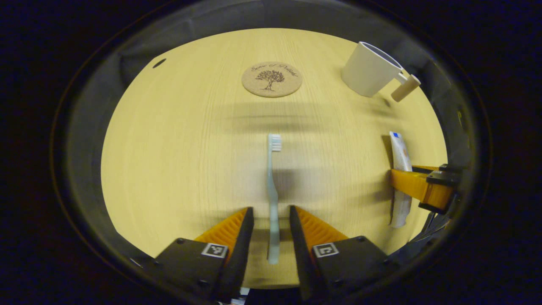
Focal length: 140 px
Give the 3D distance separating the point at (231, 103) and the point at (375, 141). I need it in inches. 9 inches
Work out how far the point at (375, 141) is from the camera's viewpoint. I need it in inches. 7 inches
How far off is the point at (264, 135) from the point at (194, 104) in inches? 5 inches
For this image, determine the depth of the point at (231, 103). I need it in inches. 7 inches
